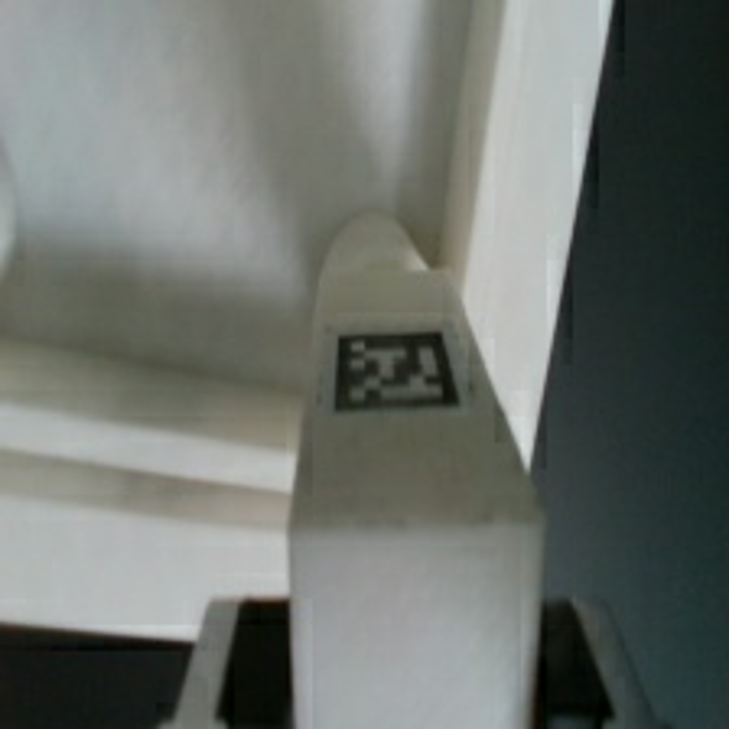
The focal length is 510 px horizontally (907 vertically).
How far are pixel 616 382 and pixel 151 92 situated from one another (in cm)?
15.5

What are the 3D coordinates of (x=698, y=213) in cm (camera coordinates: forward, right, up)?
(17.0, 10.8, 2.7)

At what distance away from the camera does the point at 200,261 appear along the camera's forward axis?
146mm

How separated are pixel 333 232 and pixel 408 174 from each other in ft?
0.08

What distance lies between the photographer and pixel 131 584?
134mm

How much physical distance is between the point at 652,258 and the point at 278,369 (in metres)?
0.12

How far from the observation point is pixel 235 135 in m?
0.14

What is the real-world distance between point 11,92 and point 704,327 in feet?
0.71

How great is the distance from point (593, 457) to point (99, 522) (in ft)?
0.51

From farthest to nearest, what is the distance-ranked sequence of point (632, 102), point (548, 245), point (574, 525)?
point (574, 525) > point (632, 102) > point (548, 245)

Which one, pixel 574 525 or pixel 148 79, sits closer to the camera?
pixel 148 79

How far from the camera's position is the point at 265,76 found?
0.14 m

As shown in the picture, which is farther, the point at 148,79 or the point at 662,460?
the point at 662,460

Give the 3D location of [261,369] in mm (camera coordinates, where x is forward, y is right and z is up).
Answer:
(154, -32, -2)

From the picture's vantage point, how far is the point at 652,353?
0.583 feet

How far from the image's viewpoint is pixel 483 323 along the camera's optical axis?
13.6cm

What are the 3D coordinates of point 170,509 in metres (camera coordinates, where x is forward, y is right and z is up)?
(0.132, -0.051, -0.022)

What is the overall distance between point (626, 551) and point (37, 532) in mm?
190

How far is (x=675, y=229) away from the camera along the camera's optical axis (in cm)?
17.0

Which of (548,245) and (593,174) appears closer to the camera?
(548,245)

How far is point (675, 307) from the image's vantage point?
0.576 feet

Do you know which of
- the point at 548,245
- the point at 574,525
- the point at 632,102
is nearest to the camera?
the point at 548,245

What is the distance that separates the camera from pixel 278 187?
14.5 centimetres
